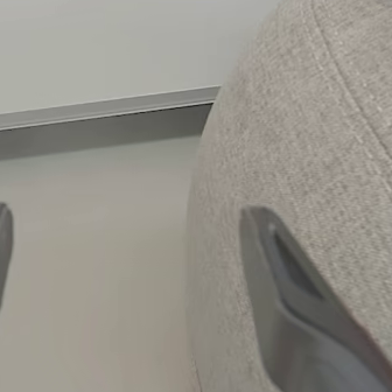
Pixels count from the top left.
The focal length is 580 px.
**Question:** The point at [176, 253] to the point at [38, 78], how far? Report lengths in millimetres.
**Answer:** 212 millimetres

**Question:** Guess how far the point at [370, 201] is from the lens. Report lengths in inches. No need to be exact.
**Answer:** 6 inches

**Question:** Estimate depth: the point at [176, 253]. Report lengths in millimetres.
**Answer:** 535 millimetres

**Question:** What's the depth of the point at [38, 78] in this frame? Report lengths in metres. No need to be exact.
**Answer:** 0.53 metres

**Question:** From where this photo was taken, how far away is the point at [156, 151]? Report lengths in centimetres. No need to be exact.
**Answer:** 62 centimetres

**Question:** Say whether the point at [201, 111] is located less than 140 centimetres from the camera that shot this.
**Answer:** Yep

